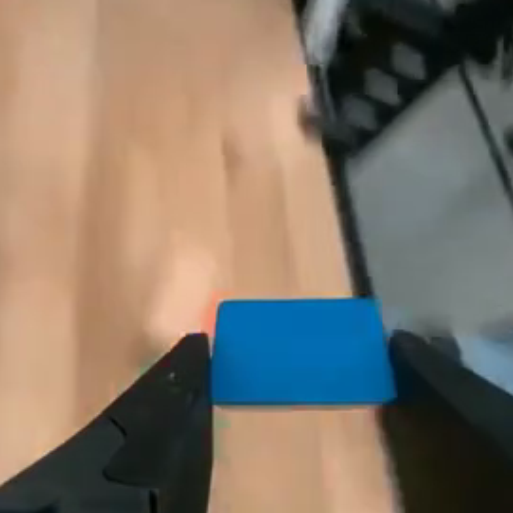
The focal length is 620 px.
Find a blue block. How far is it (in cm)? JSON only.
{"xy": [300, 349], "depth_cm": 10.0}
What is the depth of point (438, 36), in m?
0.657
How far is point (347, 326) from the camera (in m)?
0.104
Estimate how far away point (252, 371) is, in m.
0.096
